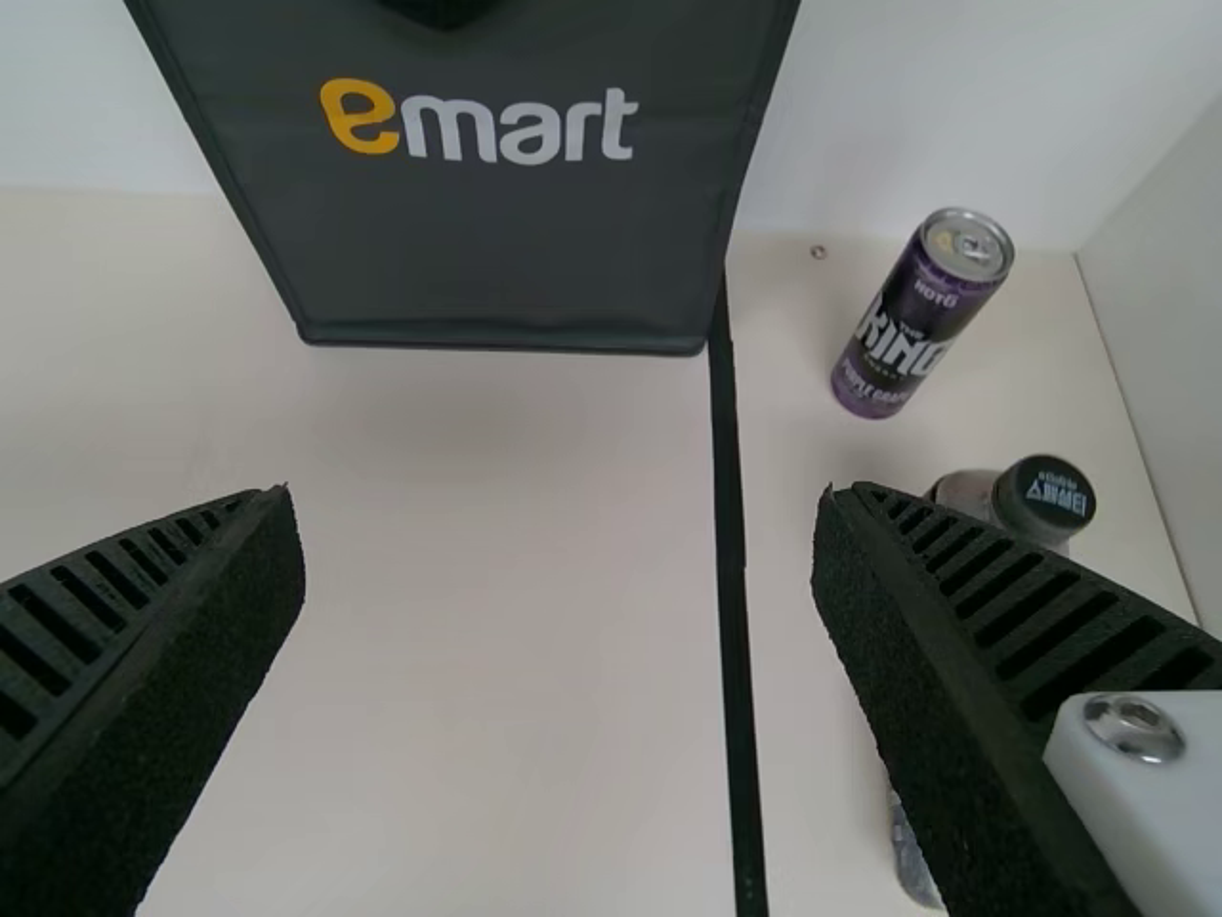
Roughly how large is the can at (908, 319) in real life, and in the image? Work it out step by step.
Physical size ≈ 15.4 cm
Opposite edges: (842, 402), (989, 219)
Size in pixels = √((989 - 842)² + (402 - 219)²) = 235 px
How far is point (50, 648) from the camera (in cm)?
7.5
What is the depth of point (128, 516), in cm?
46.8
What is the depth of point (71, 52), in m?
0.490
